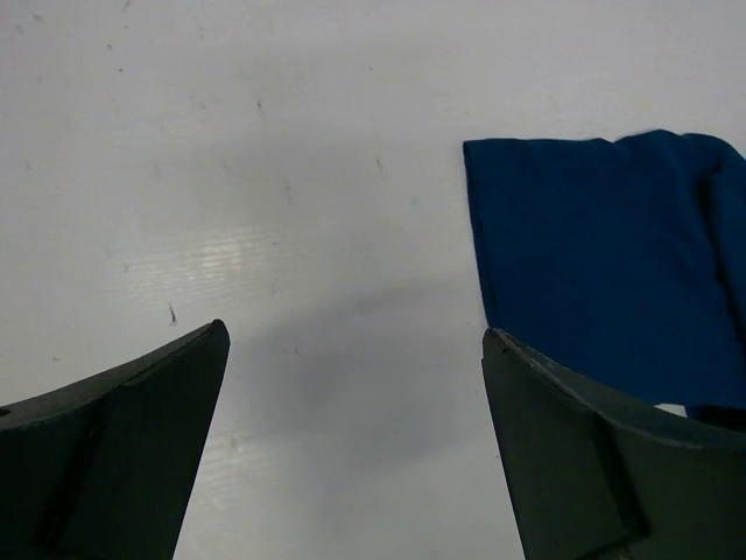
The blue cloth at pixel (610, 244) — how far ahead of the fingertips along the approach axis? 15.8 centimetres
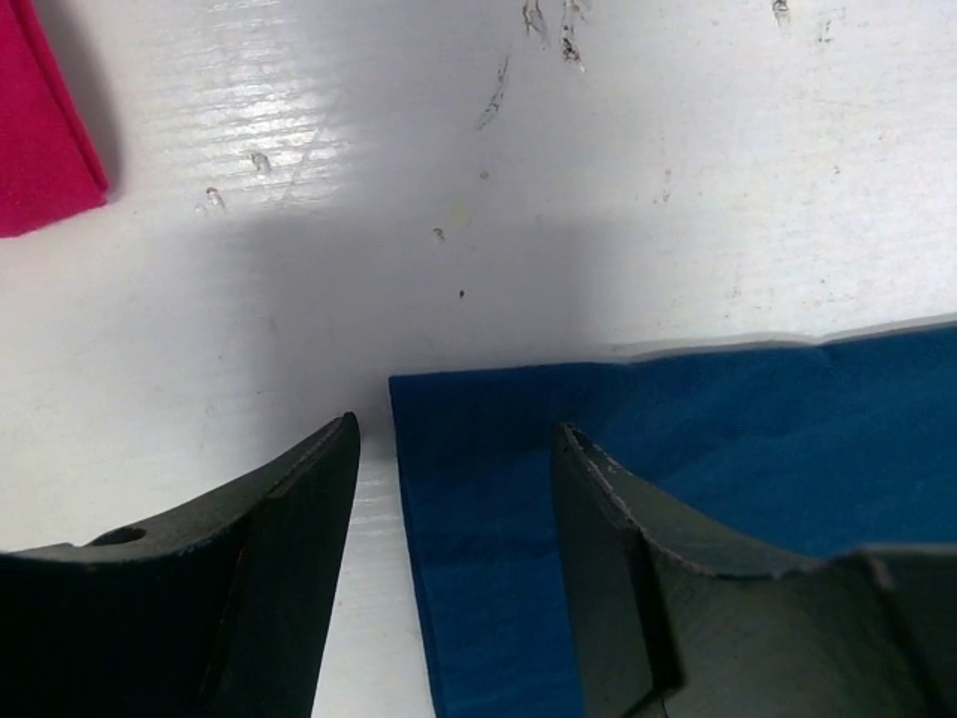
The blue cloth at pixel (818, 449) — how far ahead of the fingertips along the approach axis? 0.9 centimetres
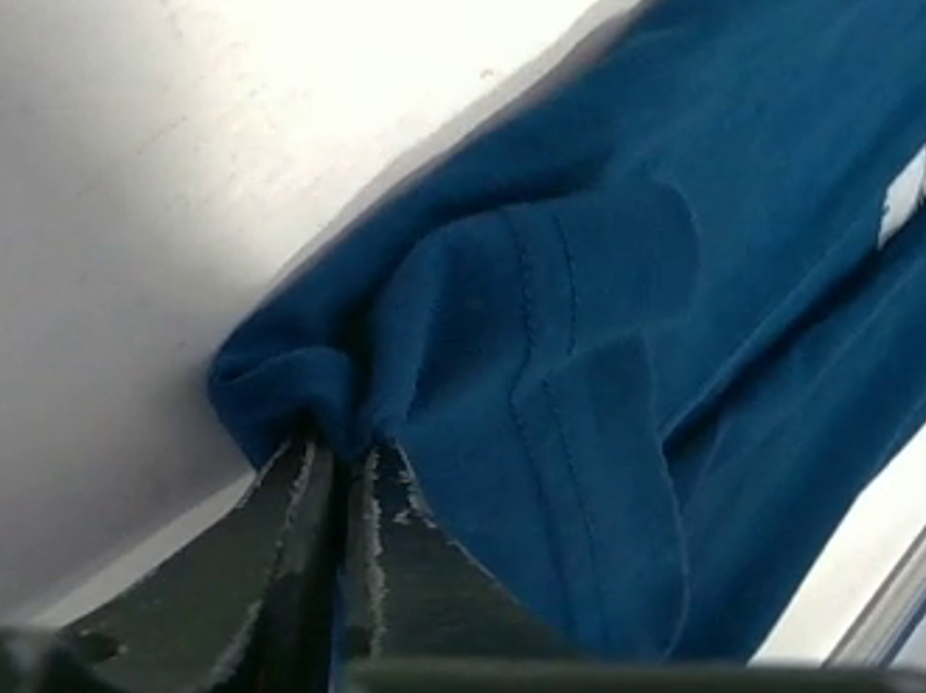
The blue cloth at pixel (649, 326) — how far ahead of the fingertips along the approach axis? 3.5 centimetres
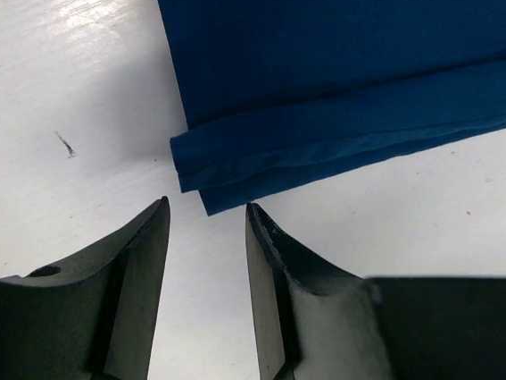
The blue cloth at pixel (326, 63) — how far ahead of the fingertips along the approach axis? 6.1 centimetres
